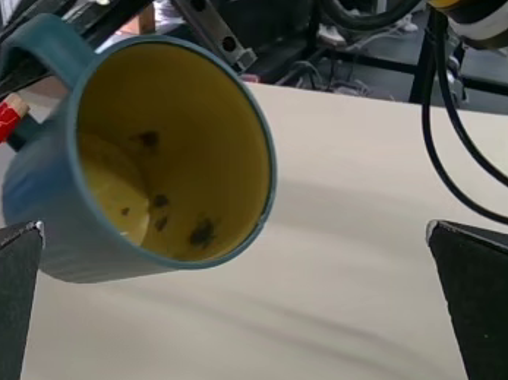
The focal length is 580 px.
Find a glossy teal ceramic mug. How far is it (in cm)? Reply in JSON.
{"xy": [147, 174], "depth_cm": 25.1}
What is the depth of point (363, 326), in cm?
38.4
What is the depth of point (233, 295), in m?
0.409
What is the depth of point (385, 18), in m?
0.259
